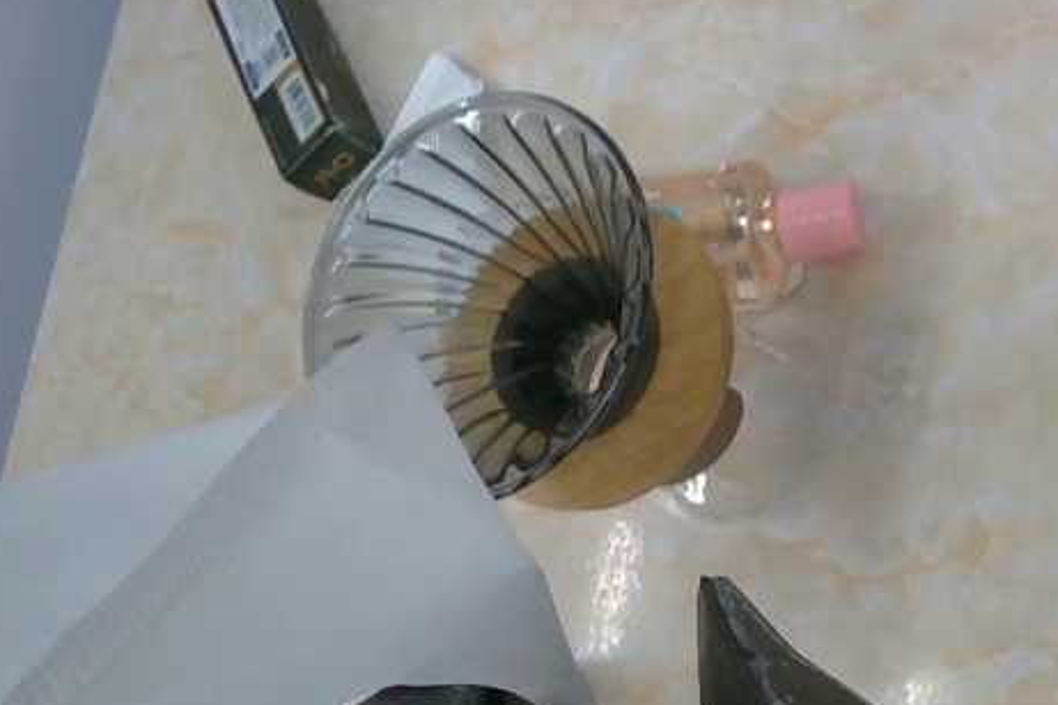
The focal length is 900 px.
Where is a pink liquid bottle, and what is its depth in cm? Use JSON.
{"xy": [760, 228], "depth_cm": 37.1}
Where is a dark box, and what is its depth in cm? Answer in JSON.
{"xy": [306, 97], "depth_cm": 50.6}
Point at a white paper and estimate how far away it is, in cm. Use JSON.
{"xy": [76, 611], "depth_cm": 13.5}
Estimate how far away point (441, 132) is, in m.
0.246
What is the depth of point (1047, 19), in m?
0.373
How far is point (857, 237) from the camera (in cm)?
36.8
